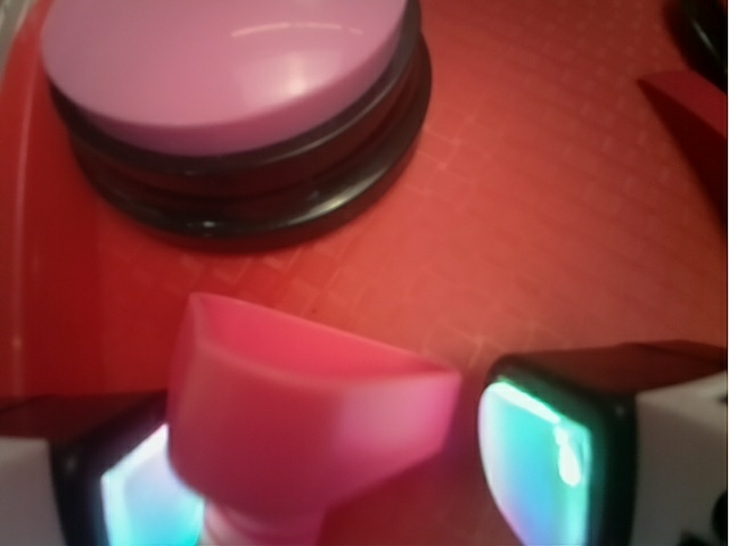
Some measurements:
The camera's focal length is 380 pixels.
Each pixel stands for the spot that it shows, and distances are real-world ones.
- how far apart the point at [475, 295] and the point at [253, 230]
- About 0.047 m, straight-line.
- In terms of depth, which comes first from the camera: the point at [434, 31] or the point at [291, 190]?
- The point at [291, 190], it seems.
- Does the point at [385, 527] lie beyond 0.03 m of the camera? Return a boolean.
- true
